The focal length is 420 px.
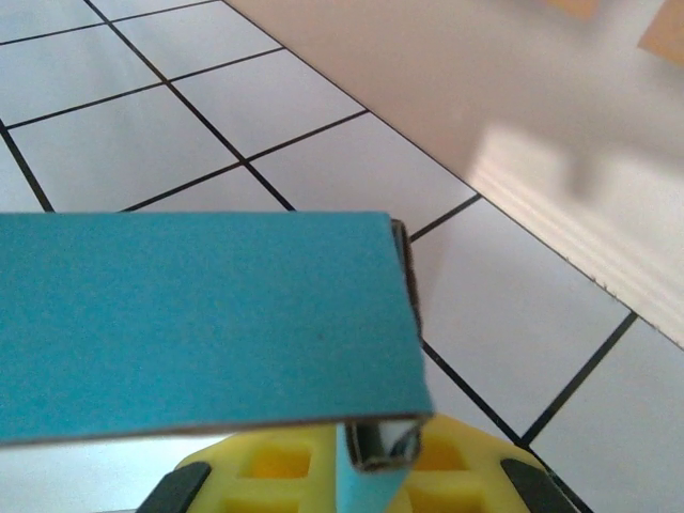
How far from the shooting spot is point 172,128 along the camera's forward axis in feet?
0.849

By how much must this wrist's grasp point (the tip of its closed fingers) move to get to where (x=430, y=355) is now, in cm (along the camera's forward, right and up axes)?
(9.0, 3.6, -0.7)

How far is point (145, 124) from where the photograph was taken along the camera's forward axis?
259 millimetres

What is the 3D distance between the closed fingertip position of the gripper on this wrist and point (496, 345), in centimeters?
11.7

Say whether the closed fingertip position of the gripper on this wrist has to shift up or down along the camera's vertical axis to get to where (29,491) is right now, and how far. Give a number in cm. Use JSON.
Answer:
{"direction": "down", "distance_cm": 4.2}

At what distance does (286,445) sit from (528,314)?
0.534ft

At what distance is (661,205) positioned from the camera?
17.7 cm

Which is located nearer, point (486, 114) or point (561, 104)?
point (561, 104)

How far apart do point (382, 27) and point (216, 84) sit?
0.120 meters

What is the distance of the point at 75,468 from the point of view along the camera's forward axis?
0.143 meters

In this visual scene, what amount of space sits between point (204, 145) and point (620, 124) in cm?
21.3

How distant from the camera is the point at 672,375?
0.188 metres

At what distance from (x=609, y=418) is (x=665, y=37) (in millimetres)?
147

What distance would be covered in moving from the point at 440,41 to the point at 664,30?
4.02 inches

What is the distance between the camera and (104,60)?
29.8cm

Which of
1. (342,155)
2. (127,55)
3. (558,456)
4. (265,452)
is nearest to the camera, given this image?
(265,452)

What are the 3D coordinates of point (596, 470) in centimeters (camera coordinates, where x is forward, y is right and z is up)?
(16.0, 9.8, -8.0)

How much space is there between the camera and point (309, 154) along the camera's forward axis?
25.6 centimetres

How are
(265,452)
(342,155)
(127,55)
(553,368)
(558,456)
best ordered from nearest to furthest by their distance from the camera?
(265,452), (558,456), (553,368), (342,155), (127,55)

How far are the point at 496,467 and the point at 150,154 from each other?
0.244 metres

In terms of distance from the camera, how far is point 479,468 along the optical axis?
0.060m

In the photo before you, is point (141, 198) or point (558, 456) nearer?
point (558, 456)

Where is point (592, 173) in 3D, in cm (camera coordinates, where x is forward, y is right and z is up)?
(19.2, 11.5, 4.0)

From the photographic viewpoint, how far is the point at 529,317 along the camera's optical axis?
0.655 ft

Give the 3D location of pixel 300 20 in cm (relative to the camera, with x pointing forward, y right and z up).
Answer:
(30.4, -3.0, 17.4)

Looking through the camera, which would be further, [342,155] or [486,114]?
[342,155]

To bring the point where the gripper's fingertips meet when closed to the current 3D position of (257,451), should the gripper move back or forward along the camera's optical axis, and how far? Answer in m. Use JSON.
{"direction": "back", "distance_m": 0.023}
